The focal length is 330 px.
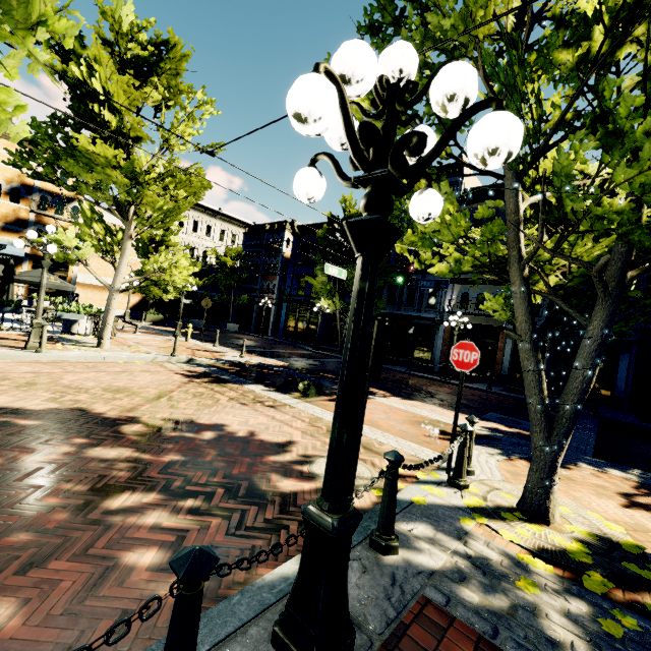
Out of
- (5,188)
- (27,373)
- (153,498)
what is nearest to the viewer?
(153,498)

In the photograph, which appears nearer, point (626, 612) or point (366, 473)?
point (626, 612)

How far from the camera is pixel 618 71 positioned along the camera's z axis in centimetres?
376

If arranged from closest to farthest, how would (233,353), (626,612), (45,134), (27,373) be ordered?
(626,612), (27,373), (45,134), (233,353)

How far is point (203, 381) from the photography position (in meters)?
9.20

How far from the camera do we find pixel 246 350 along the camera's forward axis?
725 inches

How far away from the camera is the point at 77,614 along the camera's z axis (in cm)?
212

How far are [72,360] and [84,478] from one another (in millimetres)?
7468

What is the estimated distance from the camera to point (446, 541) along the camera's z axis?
324 centimetres

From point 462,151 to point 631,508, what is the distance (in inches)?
221

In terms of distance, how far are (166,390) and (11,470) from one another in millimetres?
4197

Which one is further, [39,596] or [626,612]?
[626,612]

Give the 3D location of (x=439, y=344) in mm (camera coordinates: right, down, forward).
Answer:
(7592, 1248, 21594)

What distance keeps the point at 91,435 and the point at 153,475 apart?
1594 mm

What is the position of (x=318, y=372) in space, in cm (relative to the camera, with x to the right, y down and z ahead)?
(-29, 205, 1409)

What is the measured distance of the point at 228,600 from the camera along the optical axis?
2.21 metres

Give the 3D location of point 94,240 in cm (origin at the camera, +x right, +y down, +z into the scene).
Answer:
(-758, -278, 1066)

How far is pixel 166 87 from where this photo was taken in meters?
10.4

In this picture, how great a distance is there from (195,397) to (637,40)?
8.75m

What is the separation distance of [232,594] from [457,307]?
20147 millimetres

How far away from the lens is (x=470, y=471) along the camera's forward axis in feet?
16.3

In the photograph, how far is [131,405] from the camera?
634 centimetres

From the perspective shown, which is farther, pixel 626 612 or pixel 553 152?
pixel 553 152
